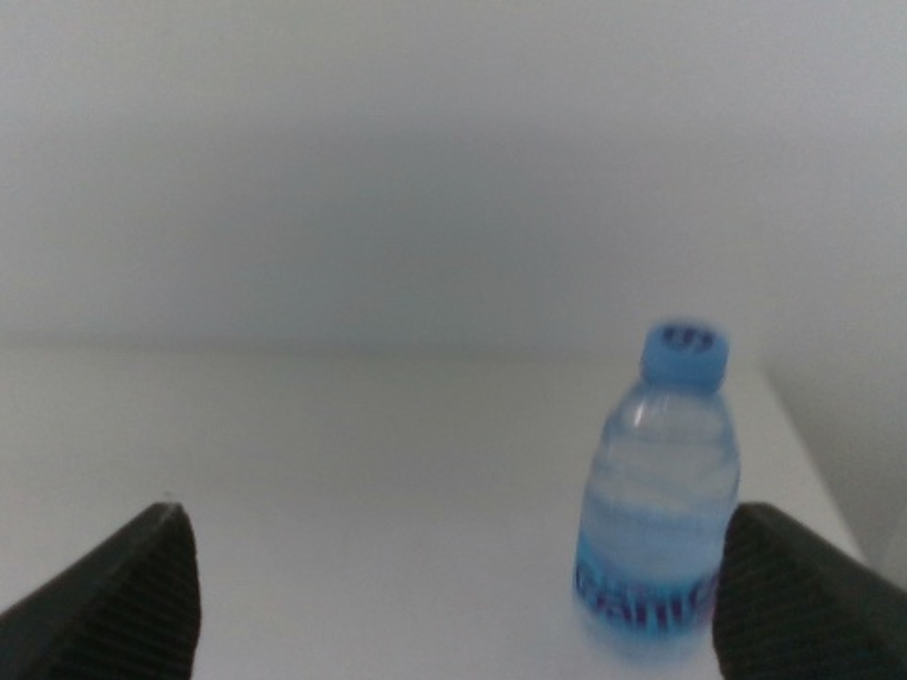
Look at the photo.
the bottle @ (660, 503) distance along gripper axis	209 mm
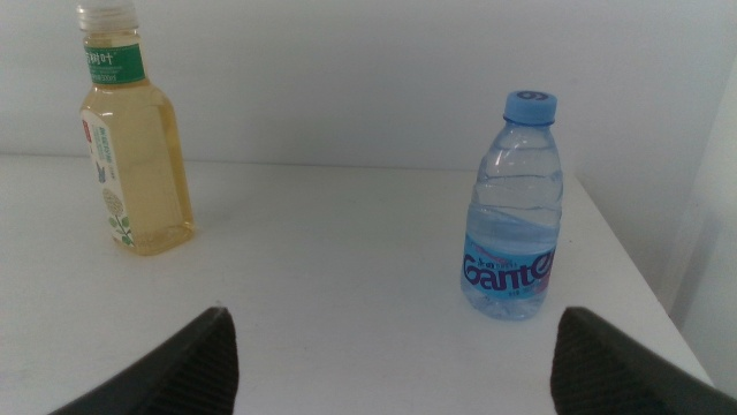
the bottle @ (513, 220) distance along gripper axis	229 mm
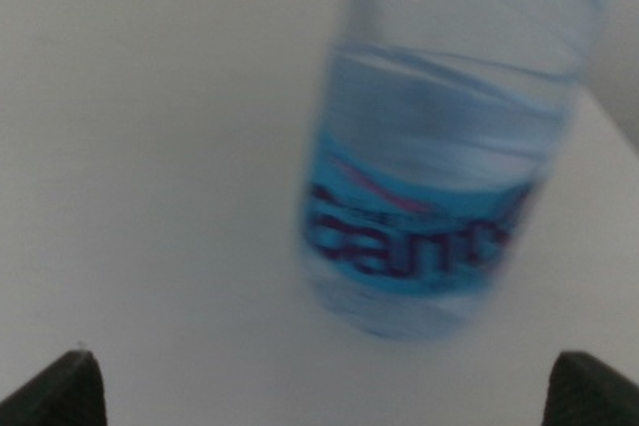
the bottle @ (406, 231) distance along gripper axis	75 mm
